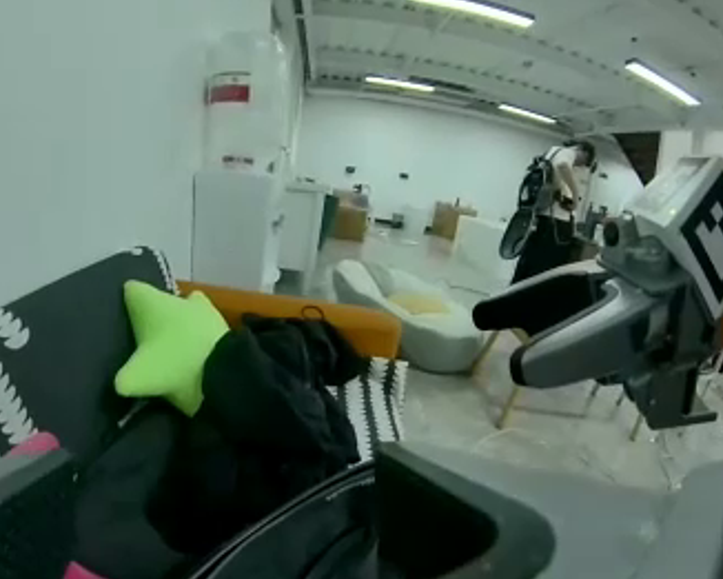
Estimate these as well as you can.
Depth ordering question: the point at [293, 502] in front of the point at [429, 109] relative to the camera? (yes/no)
yes
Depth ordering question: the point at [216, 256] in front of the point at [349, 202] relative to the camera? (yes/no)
yes
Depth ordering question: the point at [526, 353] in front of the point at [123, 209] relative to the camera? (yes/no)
yes
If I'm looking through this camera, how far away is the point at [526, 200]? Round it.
about 2.81m
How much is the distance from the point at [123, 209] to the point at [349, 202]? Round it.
about 4.09m
